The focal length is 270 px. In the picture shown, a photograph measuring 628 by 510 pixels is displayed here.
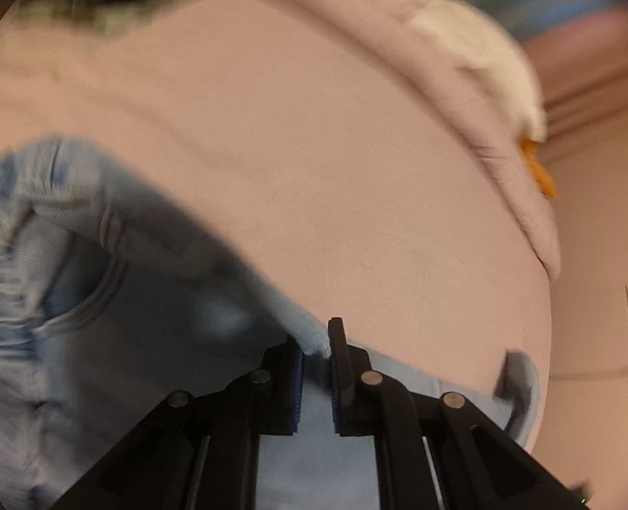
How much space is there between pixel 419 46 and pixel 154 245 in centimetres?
42.0

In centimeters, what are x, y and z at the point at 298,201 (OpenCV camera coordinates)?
(-1.1, -3.7, 18.7)

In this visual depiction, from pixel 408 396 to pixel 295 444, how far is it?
101mm

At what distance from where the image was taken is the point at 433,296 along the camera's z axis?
0.811 ft

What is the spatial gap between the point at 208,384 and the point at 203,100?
186mm

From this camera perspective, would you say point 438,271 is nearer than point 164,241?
No

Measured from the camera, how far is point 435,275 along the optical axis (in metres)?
0.257

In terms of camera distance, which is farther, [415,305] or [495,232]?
[495,232]

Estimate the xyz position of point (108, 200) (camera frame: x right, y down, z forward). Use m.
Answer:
(-0.089, -0.024, 0.089)

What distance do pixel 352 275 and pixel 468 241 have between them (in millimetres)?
218

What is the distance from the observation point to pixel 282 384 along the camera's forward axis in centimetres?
7.3

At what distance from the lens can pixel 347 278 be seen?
19.4 cm

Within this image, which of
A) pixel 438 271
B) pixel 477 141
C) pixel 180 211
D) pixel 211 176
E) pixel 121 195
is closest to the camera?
pixel 121 195

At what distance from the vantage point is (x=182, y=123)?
0.496 feet

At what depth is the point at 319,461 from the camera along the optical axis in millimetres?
126

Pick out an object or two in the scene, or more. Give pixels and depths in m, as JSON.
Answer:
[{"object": "pants", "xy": [115, 322], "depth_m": 0.094}, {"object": "pink bed", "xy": [319, 170], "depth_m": 0.204}]

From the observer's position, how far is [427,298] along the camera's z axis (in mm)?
241

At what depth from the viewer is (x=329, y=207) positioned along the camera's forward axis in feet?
0.659
